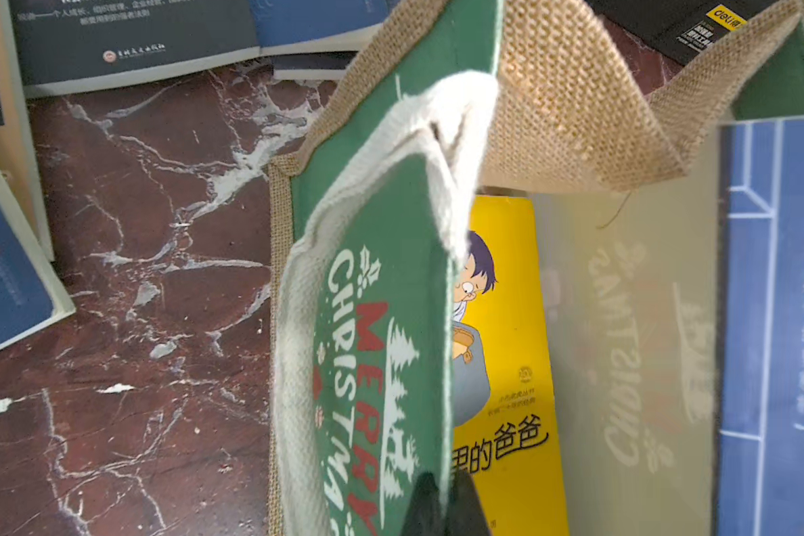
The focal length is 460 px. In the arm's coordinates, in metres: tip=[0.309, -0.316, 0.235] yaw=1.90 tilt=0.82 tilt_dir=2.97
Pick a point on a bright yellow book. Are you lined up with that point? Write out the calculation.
Bright yellow book: pixel (505, 412)
Spot straight below the gripper: (281, 394)
Offset right in the image ≈ 0.116 m
Offset up in the image ≈ -0.009 m
Image right, in the arm's axes = (cos(yaw), sin(yaw)) = (cos(1.90), sin(1.90)) = (-0.323, 0.946)
Image up, in the arm's axes = (-sin(yaw), cos(yaw)) = (-0.946, -0.323)
Move = offset right × image right + offset up × image up = 0.116 × (-0.323, 0.946) + (-0.009) × (-0.946, -0.323) = (-0.029, 0.113) m
Goal = tip + move = (0.309, -0.316) + (-0.029, 0.113) = (0.280, -0.203) m
Distance to move = √((-0.029)² + 0.113²) = 0.117 m
Lined up (within 0.02 m)? 0.117 ≥ 0.02, so no
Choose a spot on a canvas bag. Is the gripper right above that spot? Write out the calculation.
Canvas bag: pixel (495, 15)
Spot straight below the gripper: (281, 394)
Offset right in the image ≈ 0.005 m
Offset up in the image ≈ 0.098 m
Image right, in the arm's axes = (cos(yaw), sin(yaw)) = (cos(1.90), sin(1.90)) = (-0.323, 0.946)
Image up, in the arm's axes = (-sin(yaw), cos(yaw)) = (-0.946, -0.323)
Move = offset right × image right + offset up × image up = 0.005 × (-0.323, 0.946) + 0.098 × (-0.946, -0.323) = (-0.094, -0.027) m
Goal = tip + move = (0.309, -0.316) + (-0.094, -0.027) = (0.215, -0.343) m
Distance to move = √((-0.094)² + (-0.027)²) = 0.098 m
Lined up (within 0.02 m)? 0.098 ≥ 0.02, so no
